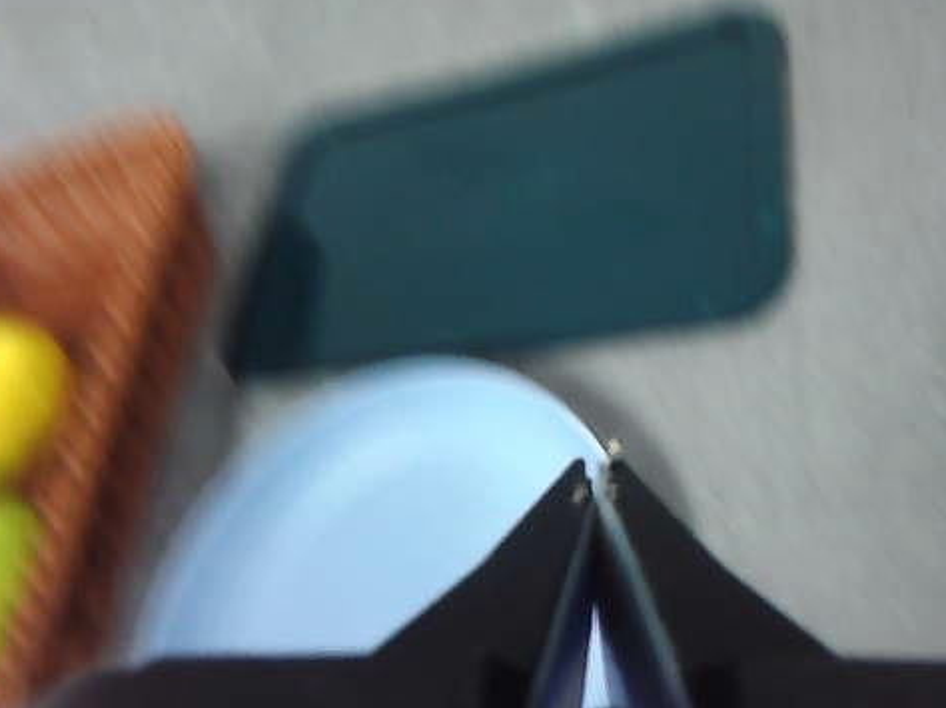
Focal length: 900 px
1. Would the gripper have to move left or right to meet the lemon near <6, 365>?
Confirmed: left.
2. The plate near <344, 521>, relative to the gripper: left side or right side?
Left!
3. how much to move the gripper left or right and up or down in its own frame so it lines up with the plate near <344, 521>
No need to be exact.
You'd move 10cm left and 14cm down.
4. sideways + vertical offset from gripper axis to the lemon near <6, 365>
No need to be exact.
The gripper should go 27cm left and 10cm down.
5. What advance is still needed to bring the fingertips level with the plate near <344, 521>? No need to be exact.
20cm or so.
